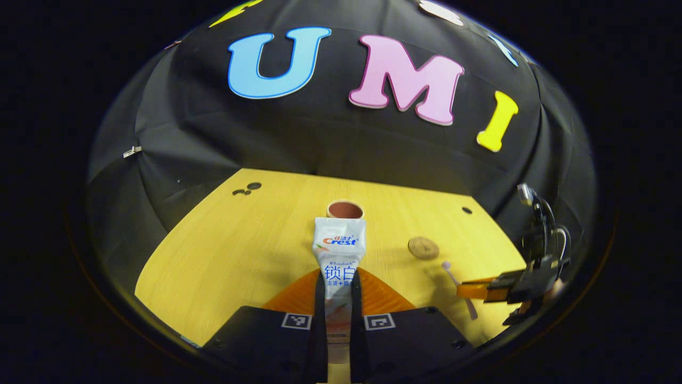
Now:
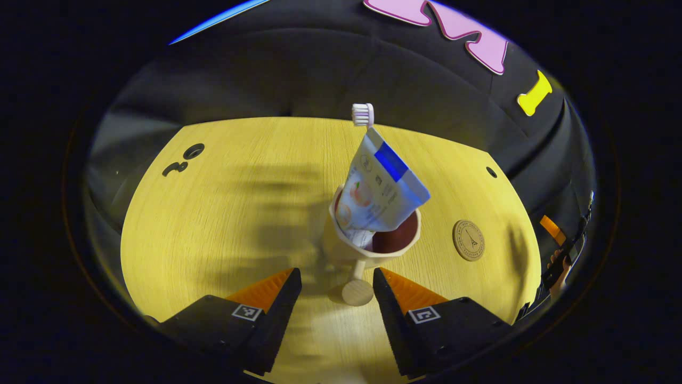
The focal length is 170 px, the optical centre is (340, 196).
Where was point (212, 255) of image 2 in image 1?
[261, 233]
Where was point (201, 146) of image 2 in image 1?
[258, 184]
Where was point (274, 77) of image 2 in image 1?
[306, 150]
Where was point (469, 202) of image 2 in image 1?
[430, 227]
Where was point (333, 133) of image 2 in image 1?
[340, 186]
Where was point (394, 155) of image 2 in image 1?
moved
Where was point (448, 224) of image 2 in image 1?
[405, 237]
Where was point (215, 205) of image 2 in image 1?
[268, 213]
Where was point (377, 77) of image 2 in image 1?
[364, 151]
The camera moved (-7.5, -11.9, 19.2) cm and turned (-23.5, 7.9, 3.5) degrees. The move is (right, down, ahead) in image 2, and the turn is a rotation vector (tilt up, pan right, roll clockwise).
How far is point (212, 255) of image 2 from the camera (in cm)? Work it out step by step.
In image 1: (261, 233)
Lens distortion: too large to triangulate
Estimated depth ≈ 15.6 cm
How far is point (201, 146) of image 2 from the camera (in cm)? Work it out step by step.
In image 1: (258, 184)
Lens distortion: too large to triangulate
Estimated depth ≈ 25.7 cm
